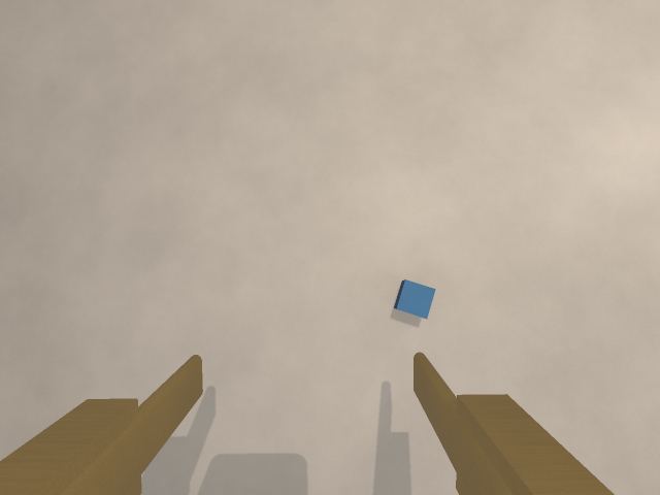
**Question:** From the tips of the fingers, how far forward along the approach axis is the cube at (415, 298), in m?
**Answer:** Approx. 0.055 meters.

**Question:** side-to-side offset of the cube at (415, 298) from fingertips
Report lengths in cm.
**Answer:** Right 6.2 centimeters.

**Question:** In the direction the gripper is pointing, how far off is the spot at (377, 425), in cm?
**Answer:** Approx. 6.0 centimeters.

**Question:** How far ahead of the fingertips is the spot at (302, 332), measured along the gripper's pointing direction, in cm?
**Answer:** Approx. 7.6 centimeters.

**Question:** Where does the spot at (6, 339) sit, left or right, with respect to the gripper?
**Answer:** Left.

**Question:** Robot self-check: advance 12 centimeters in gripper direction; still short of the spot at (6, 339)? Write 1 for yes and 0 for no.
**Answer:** 0

